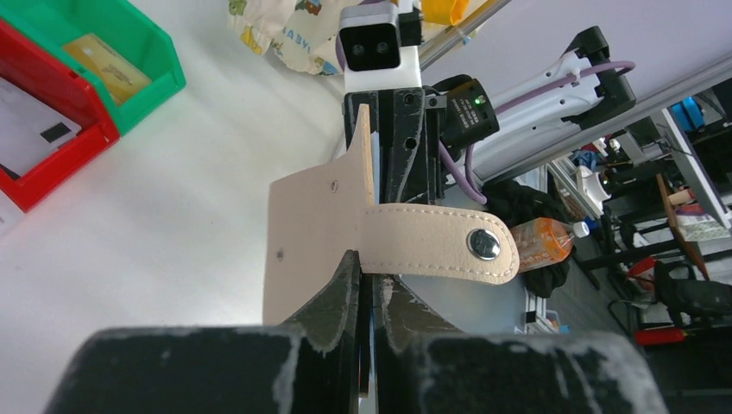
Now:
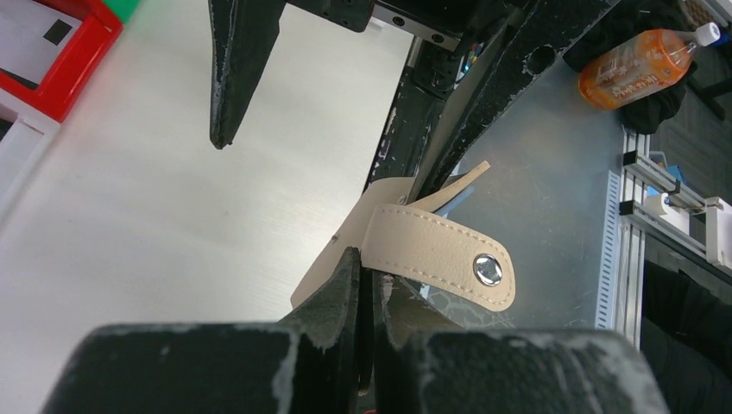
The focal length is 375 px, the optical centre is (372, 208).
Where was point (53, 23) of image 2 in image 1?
[54, 124]
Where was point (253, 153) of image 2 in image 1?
[206, 268]
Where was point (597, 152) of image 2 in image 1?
[505, 308]
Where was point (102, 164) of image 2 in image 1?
[49, 258]
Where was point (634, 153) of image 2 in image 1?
[534, 313]
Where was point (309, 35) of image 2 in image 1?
[279, 173]
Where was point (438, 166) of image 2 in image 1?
moved
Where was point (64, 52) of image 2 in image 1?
[59, 151]
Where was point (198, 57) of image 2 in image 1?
[178, 174]
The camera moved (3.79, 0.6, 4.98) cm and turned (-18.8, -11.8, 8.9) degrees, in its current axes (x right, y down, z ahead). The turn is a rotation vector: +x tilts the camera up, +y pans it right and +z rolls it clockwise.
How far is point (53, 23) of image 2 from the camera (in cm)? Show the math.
Match in image 1: (54, 124)
Lens distortion: small
Corrected for the turn = (54, 124) rotated by (18.8, 11.8, -8.9) degrees = (127, 49)
Shift in x = 127 − 53 = 74 px
Pixels from centre = 127 − 372 = -245 px
Depth = (focal length × move right − pixels from centre × move ahead) ÷ shift = (375 × 3.79 − (-245) × 4.98) ÷ 74 = (1421.25 − (-1220.1)) ÷ 74 = 2641.35 ÷ 74 = 35.7 cm
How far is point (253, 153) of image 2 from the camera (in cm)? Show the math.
Match in image 1: (206, 268)
Lens distortion: small
Corrected for the turn = (206, 268) rotated by (18.8, 11.8, -8.9) degrees = (294, 162)
Shift in x = 294 − 253 = 41 px
Pixels from centre = 294 − 372 = -78 px
Depth = (focal length × move right − pixels from centre × move ahead) ÷ shift = (375 × 3.79 − (-78) × 4.98) ÷ 41 = (1421.25 − (-388.44)) ÷ 41 = 1809.69 ÷ 41 = 44.1 cm
